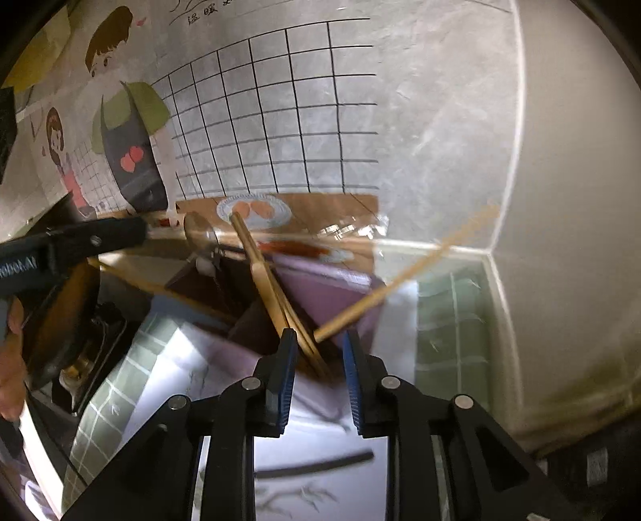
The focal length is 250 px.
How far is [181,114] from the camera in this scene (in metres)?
0.23

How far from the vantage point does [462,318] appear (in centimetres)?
23.0

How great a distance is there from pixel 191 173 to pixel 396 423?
360 mm

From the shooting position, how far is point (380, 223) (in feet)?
0.92

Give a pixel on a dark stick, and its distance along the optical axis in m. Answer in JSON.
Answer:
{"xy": [316, 467], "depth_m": 0.167}

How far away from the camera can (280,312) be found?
0.634 ft

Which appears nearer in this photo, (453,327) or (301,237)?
(453,327)

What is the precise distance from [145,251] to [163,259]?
70 millimetres

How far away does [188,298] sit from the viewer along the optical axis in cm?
20.8

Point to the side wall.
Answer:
[561,200]

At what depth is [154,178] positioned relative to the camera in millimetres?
315

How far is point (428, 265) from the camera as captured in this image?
142 millimetres

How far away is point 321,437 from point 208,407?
0.540ft

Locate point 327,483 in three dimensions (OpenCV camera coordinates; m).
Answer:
(0.007, 0.182, 0.154)

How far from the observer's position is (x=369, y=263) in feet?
1.00

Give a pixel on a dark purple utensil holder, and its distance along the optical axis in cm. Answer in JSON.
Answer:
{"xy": [320, 289], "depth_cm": 19.4}

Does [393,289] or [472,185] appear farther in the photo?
[472,185]

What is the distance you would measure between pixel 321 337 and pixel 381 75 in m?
0.24

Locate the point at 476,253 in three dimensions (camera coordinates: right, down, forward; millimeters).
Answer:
(194, -23, 260)

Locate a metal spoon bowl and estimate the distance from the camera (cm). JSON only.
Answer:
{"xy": [198, 232], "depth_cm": 21.0}
